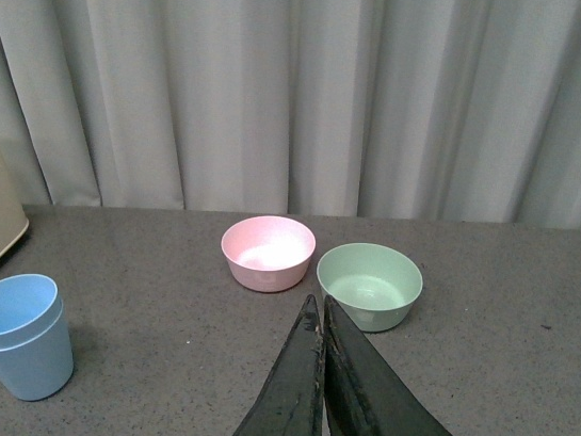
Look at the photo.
The surface at <82, 193> is at a depth of 69.6cm.
Looking at the surface at <183, 67> and the surface at <413, 213>, the camera sits closer to the surface at <183, 67>.
The surface at <63, 356> and the surface at <535, 70> differ in depth, and the closer of them is the surface at <63, 356>.
Seen from the camera, the surface at <497, 2> lies at a depth of 56.7cm.
The z-distance from the camera to the surface at <439, 64> is 57.1cm.
distance from the surface at <82, 193> to the surface at <183, 67> is roughly 28.4cm
